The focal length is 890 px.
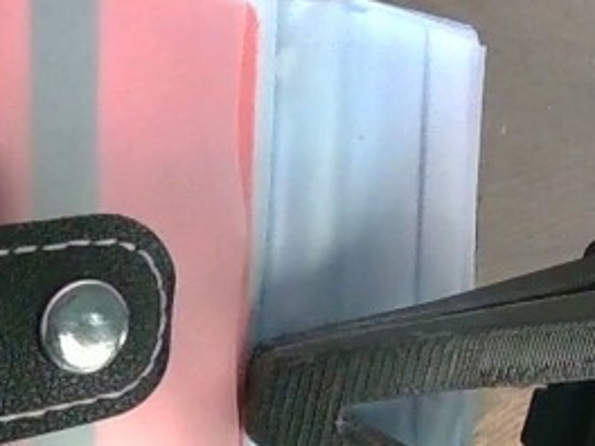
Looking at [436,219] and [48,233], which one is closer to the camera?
[48,233]

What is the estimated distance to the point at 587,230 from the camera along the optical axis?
30.4 centimetres

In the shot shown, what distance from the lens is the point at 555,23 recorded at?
0.885 ft

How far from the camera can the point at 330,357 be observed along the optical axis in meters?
0.138

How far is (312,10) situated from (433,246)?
0.191 ft

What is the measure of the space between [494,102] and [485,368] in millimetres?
119

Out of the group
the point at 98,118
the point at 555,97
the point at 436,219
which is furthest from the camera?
the point at 555,97

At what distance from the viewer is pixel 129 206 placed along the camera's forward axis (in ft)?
0.388

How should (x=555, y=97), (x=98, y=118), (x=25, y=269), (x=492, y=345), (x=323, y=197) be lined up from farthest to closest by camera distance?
1. (x=555, y=97)
2. (x=323, y=197)
3. (x=492, y=345)
4. (x=98, y=118)
5. (x=25, y=269)

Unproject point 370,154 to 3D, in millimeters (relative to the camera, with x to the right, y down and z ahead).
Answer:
(14, -13, 167)

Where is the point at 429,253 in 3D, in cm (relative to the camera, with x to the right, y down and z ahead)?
(2.7, 0.7, 18.4)

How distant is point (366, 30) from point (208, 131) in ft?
0.150

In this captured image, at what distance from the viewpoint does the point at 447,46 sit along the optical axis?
0.182 m

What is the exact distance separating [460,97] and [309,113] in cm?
4.7

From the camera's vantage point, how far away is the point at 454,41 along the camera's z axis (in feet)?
0.603

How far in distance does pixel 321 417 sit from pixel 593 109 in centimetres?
20.5

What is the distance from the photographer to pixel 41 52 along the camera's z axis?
0.104 m

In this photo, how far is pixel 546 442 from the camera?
0.538ft

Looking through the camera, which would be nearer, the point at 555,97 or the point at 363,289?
the point at 363,289

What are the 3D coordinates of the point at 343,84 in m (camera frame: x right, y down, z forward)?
(0.008, -0.024, 0.160)

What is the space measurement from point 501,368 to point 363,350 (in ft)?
0.069

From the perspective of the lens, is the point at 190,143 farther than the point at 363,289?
No

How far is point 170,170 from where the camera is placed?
125mm
